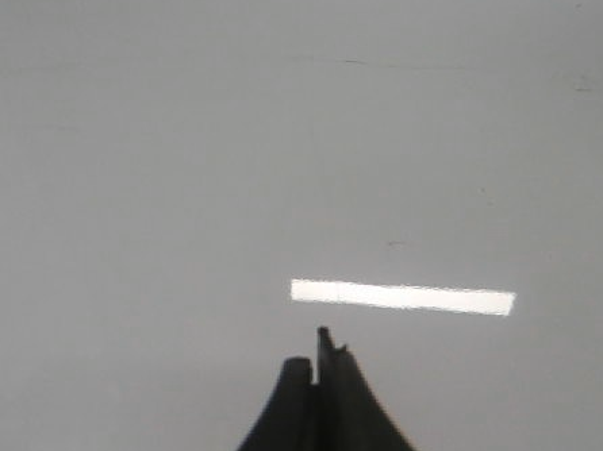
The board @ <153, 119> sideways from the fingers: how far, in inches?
Maybe 3.5 in left.
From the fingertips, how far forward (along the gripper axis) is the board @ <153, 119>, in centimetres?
Close to 26.0 cm.
